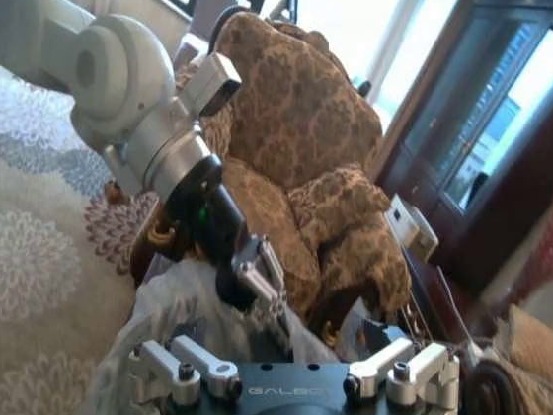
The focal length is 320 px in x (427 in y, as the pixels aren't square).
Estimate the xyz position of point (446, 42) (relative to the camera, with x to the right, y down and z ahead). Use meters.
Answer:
(1.804, -1.308, 3.504)

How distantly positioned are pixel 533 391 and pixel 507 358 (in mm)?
347

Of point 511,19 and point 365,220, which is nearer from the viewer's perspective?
point 365,220

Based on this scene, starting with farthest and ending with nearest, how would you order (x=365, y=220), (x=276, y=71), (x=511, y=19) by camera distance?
(x=511, y=19)
(x=276, y=71)
(x=365, y=220)

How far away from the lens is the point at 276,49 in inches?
66.05

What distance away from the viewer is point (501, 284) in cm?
232.7

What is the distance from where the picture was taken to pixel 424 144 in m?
3.21

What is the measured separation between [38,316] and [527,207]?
277.7 cm

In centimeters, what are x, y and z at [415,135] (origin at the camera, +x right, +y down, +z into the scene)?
(145.3, -56.3, 344.3)

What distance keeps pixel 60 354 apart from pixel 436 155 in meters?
2.97

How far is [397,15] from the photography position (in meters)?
3.67

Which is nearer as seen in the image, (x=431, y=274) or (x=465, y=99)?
(x=431, y=274)

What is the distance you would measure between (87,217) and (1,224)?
336 millimetres

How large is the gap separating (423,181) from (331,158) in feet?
5.08

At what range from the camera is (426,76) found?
3.62 meters

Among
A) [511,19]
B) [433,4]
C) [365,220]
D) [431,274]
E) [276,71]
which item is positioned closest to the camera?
[365,220]

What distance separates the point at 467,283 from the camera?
2396 millimetres

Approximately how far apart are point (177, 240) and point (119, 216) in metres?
0.60

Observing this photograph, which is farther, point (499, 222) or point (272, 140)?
point (499, 222)

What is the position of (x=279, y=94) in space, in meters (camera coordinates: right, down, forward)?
(0.015, -0.445, 1.707)

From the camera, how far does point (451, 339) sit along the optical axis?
1559 mm

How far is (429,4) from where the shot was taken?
143.16 inches

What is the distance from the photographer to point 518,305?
1988mm
